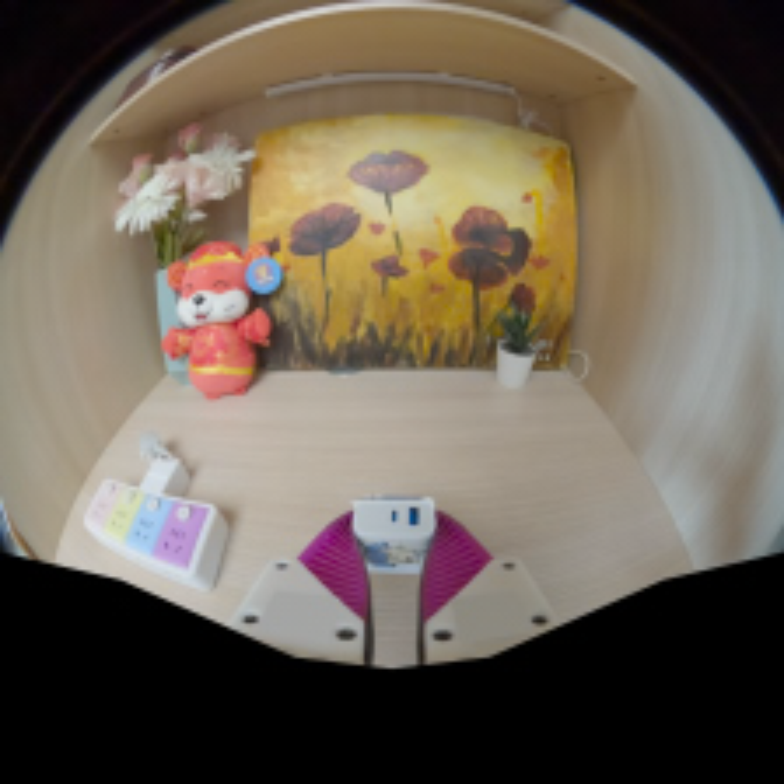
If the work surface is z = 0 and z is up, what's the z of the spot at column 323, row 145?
353 millimetres.
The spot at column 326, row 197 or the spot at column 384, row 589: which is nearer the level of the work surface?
The spot at column 384, row 589.
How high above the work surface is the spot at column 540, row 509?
0 millimetres.
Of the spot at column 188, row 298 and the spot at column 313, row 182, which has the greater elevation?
The spot at column 313, row 182.
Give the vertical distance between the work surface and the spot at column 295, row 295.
122 millimetres.
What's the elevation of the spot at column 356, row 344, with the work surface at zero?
45 millimetres.
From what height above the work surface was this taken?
235 millimetres.
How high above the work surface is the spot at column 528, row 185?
296 millimetres.
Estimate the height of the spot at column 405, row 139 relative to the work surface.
354 millimetres.
